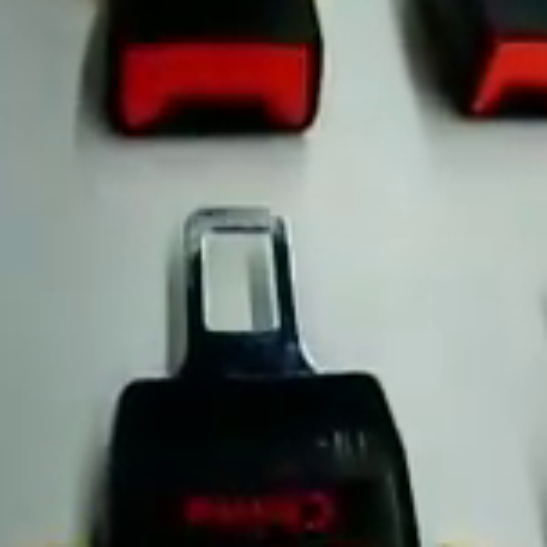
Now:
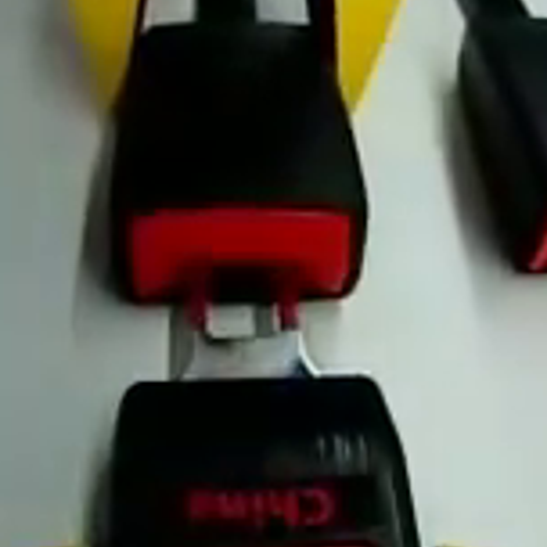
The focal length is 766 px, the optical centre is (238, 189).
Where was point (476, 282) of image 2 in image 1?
[425, 128]
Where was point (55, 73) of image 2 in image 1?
out of view
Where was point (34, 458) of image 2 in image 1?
[33, 263]
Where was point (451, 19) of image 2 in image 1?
out of view
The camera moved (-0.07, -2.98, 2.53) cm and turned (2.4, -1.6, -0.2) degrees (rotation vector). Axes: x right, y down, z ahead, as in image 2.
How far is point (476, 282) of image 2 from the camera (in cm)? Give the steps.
Same point in image 1: (425, 128)
Lens distortion: too large to triangulate
Depth ≈ 17.0 cm
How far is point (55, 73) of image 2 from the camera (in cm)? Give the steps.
Same point in image 1: out of view, so can't triangulate
Depth ≈ 21.3 cm
